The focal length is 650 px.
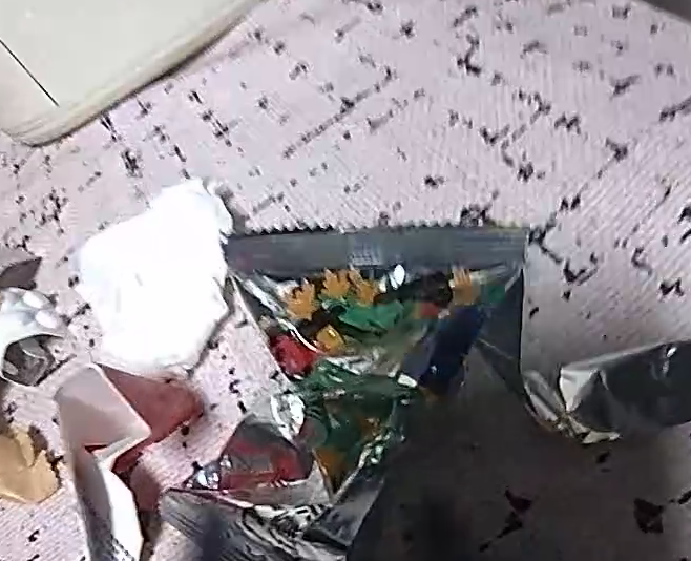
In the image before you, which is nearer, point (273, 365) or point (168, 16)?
point (273, 365)

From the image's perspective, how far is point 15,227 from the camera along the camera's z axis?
311 mm

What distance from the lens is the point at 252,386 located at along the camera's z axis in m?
0.19

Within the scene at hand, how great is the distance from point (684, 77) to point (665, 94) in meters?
0.01

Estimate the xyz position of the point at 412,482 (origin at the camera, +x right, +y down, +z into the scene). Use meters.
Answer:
(0.016, 0.049, 0.150)

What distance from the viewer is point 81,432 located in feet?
0.49

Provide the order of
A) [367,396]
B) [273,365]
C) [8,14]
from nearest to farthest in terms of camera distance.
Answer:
[367,396] < [273,365] < [8,14]

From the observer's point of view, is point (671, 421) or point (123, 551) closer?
point (671, 421)

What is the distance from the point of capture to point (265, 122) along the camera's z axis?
0.864 feet

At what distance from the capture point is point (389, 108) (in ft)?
0.77

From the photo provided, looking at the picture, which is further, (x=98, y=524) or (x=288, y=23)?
(x=288, y=23)

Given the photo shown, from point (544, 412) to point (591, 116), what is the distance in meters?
0.10

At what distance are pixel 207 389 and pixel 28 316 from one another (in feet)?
0.29

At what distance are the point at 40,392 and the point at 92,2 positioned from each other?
7.25 inches

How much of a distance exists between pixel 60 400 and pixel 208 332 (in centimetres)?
5.7

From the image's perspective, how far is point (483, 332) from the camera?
0.13m

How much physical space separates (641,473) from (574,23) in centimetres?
17.0

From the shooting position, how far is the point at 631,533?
122 mm

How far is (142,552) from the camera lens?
0.546 ft

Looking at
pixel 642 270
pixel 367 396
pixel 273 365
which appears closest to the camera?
pixel 367 396

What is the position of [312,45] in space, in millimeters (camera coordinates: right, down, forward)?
(-14, -107, 280)

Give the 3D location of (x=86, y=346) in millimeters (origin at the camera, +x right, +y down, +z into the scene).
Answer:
(-98, 23, 229)

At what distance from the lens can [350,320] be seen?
0.15 metres
